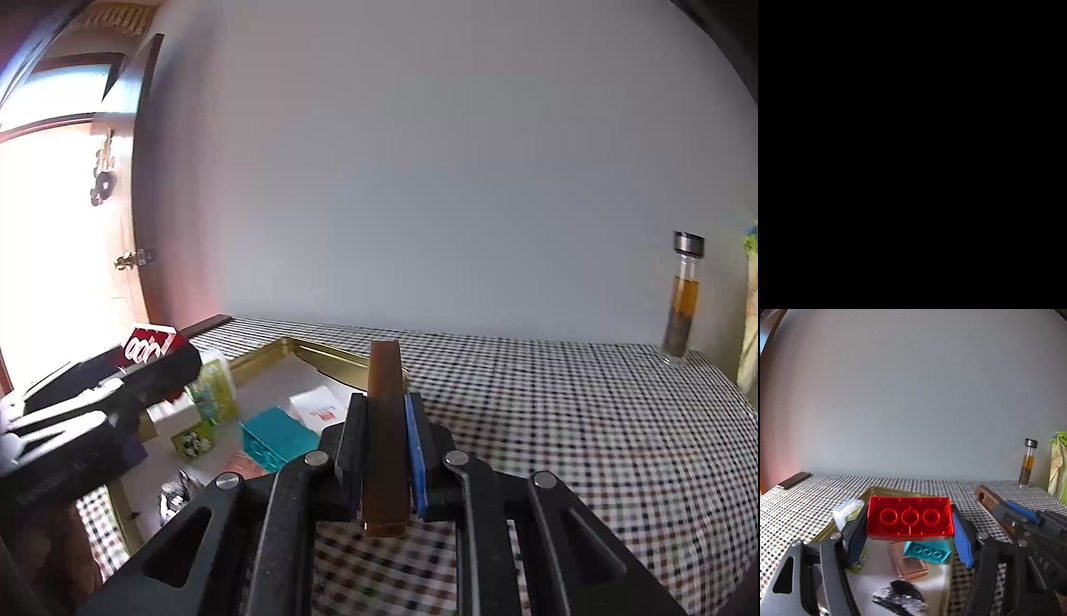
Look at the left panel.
Is it the case that the gold tin near (331,353) lies farther from the camera than the slim brown bar near (387,426)? Format: JSON
Answer: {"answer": true}
is the spot at pixel (390,266) behind the green-white carton near (213,386) depth-wise
Format: JSON
Answer: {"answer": true}
Work out how far the white card near (319,410) is from the camera's viewpoint. Answer in inches. Format: JSON
Answer: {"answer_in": 10.0}
